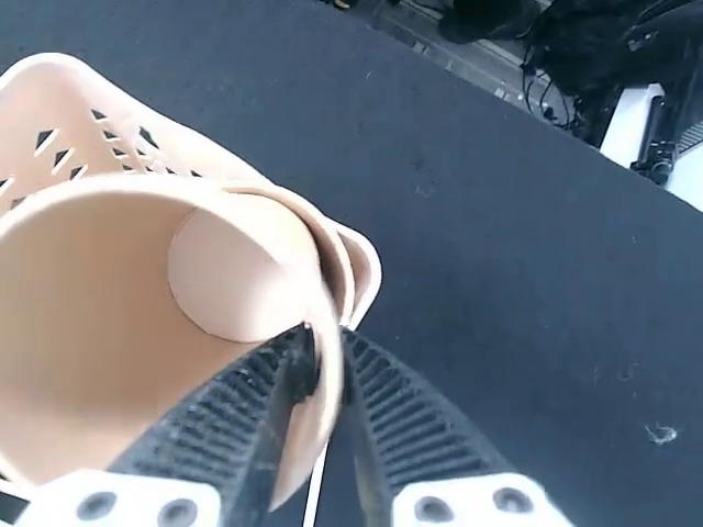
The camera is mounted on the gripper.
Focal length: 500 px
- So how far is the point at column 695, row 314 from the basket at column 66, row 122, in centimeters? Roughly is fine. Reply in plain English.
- The Euclidean distance from the point at column 695, row 314 to the basket at column 66, row 122 measures 40 cm.
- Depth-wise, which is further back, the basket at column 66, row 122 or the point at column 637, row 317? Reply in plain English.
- From the camera's viewpoint, the farther of the basket at column 66, row 122 and the point at column 637, row 317 is the point at column 637, row 317.
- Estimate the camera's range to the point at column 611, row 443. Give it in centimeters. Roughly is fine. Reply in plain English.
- The distance between the lens and the point at column 611, row 443 is 32 cm.
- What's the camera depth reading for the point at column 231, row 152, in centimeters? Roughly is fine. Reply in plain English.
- As far as I can tell, the point at column 231, row 152 is 33 cm from the camera.
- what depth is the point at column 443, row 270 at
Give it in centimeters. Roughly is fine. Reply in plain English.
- Measured from the camera, the point at column 443, row 270 is 33 cm away.
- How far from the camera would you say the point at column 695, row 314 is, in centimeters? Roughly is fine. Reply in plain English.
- The depth at the point at column 695, row 314 is 35 cm.
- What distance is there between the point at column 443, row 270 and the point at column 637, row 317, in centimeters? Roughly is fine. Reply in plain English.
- The point at column 443, row 270 and the point at column 637, row 317 sit about 14 cm from each other.
